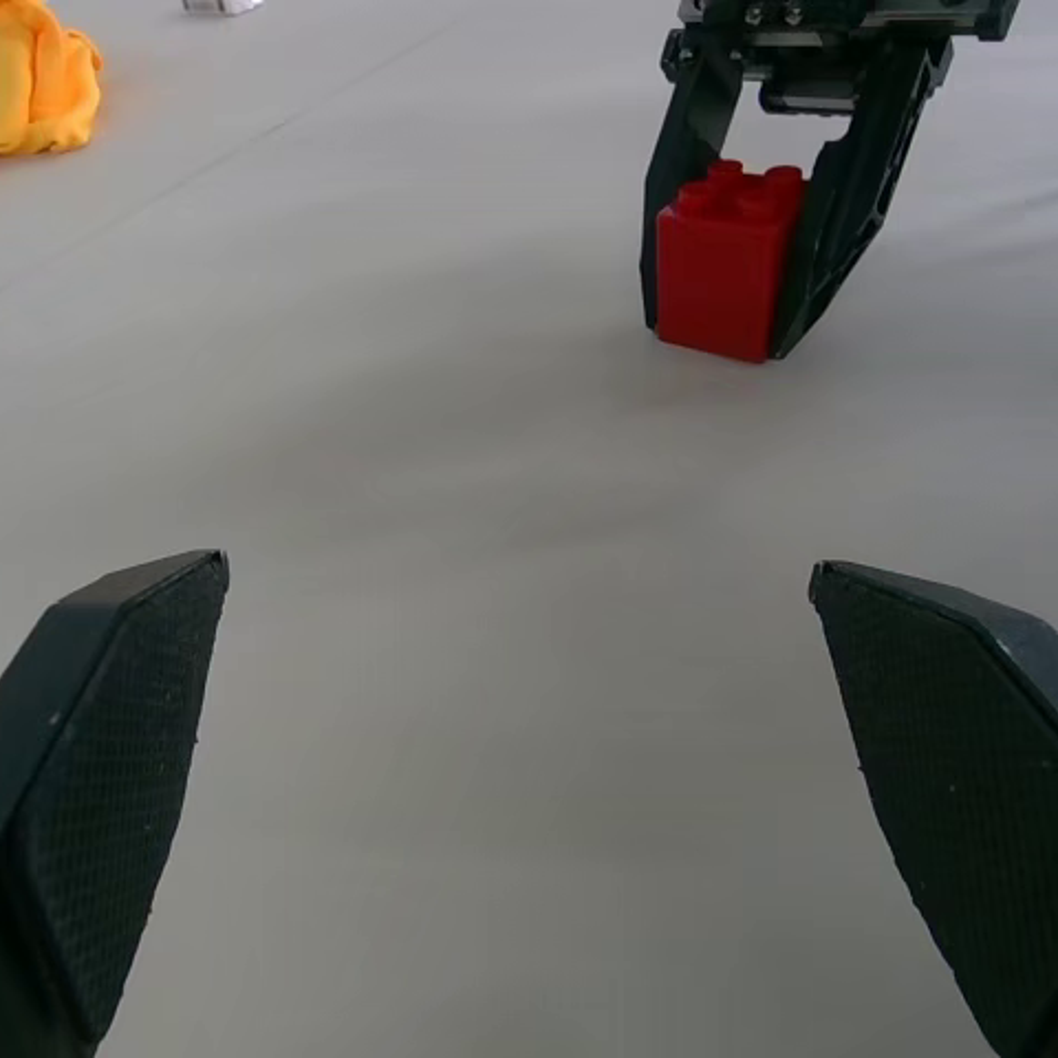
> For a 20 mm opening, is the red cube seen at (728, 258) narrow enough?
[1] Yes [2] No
2
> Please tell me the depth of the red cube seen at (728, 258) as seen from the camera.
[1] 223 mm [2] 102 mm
1
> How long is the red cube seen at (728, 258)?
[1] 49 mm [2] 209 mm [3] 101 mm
1
